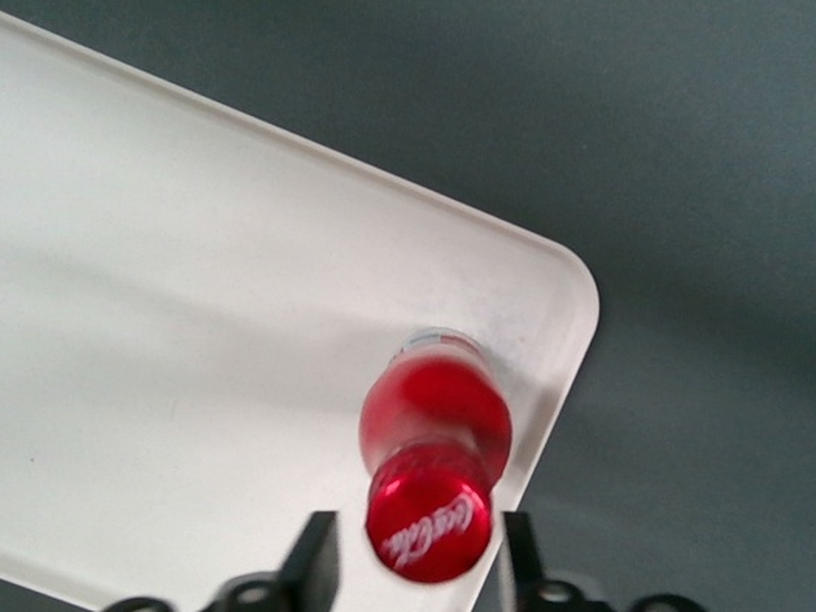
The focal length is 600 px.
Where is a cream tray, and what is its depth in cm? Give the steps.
Position in the image: (147, 323)
Endpoints: (84, 606), (282, 131)
Size in the image = √((282 − 84)² + (606 − 131)²) = 515 px
Physical size ≈ 27.4 cm
Distance from the camera = focal length × physical size ÷ size in the image = 600 × 27.4 ÷ 515 = 31.9 cm
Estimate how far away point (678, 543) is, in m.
0.330
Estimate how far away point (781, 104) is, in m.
0.301
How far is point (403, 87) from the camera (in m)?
0.293
